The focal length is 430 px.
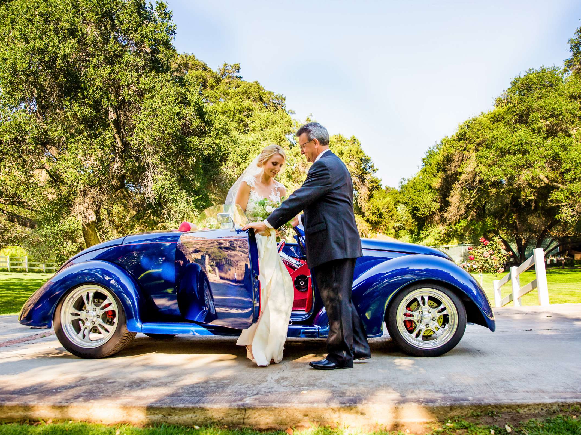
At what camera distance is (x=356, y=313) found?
3770mm

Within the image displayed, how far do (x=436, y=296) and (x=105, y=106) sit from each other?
14339 mm

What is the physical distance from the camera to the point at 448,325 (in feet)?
12.7

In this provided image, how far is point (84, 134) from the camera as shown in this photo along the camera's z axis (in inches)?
566

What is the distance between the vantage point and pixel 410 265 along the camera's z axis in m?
3.88

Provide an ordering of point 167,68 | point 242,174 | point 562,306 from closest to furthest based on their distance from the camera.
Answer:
1. point 242,174
2. point 562,306
3. point 167,68

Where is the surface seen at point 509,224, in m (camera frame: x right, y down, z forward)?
(18.69, 0.61, 37.60)

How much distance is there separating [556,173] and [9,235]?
41992mm

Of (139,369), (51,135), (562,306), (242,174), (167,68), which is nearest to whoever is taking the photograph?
(139,369)

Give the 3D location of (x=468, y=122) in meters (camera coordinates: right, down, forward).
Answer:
(13.43, -7.20, 33.23)

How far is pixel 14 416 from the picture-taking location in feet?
8.57

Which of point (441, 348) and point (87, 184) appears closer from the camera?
point (441, 348)

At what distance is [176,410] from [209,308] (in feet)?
4.45

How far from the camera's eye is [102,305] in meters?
4.00

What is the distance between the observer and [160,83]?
1562cm

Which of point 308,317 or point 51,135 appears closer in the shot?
point 308,317

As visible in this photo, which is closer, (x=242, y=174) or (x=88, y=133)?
(x=242, y=174)

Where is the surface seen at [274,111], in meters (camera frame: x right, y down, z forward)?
(-1.53, -9.99, 40.63)

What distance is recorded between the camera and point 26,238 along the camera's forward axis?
33.6 m

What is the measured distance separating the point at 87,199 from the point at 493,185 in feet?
84.5

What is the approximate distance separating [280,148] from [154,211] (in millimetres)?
13026

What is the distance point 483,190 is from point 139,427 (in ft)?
107

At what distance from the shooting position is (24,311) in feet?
13.2
